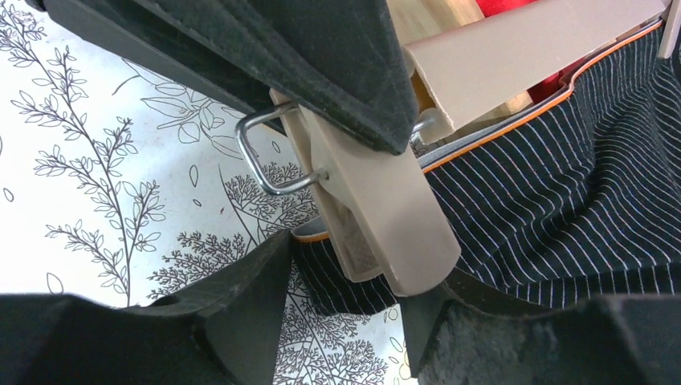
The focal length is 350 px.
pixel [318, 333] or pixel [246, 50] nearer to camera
Pixel [246, 50]

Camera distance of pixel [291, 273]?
Approximately 155 mm

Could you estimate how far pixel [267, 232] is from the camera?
Approximately 153 mm

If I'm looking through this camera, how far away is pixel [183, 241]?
Approximately 138 mm

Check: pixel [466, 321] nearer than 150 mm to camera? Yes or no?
Yes

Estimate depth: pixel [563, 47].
Approximately 127 mm

